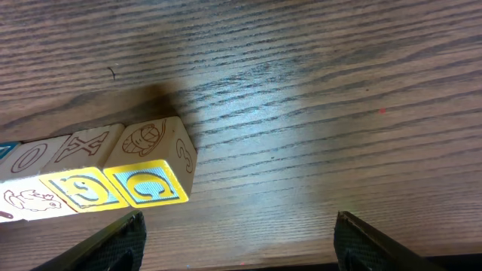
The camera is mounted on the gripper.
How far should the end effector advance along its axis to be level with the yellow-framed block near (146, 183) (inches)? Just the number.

0.7

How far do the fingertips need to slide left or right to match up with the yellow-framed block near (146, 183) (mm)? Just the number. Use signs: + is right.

-41

